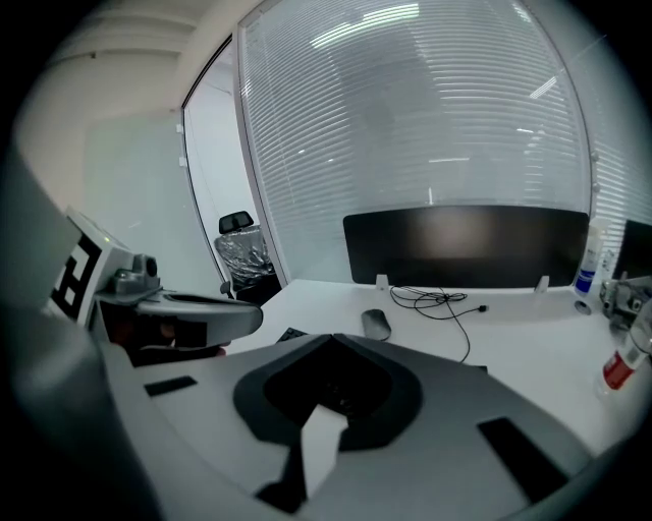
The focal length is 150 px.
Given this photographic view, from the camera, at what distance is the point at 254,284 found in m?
1.407

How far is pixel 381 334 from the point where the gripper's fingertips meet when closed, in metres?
0.269

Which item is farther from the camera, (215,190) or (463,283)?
(215,190)

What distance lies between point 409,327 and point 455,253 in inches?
9.10

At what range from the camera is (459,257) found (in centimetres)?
34.0

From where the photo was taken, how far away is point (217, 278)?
1.199 metres

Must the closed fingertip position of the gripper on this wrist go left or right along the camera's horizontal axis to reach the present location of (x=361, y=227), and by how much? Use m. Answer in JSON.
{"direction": "right", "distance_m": 0.103}

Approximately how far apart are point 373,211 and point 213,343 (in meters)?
0.470

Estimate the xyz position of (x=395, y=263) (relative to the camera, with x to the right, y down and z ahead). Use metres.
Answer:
(0.200, 0.009, 0.435)

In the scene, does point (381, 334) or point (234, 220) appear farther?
point (234, 220)

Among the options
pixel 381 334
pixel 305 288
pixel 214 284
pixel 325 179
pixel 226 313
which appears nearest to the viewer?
pixel 226 313

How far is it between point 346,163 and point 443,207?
0.986 ft

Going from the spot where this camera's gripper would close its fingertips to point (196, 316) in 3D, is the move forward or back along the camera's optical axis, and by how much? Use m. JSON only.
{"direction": "back", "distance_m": 0.021}

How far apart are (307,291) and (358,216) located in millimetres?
336

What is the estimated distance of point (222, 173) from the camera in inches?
51.31

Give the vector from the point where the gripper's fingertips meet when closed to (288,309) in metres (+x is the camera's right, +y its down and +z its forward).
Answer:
(-0.127, 0.116, 0.391)

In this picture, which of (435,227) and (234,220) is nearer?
(435,227)

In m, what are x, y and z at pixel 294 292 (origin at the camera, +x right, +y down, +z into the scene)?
(-0.132, 0.129, 0.593)

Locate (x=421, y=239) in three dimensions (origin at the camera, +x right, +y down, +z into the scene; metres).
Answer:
(0.248, -0.054, 0.374)

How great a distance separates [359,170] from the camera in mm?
417

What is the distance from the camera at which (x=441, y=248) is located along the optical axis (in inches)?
14.03

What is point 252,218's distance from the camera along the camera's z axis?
4.938 ft

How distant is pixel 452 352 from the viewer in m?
0.231

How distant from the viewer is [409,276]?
0.432 m

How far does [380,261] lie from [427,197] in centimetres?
22.5

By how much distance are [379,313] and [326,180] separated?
17.25 inches

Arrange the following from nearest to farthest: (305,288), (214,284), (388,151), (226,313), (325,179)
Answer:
(226,313) < (388,151) < (325,179) < (305,288) < (214,284)
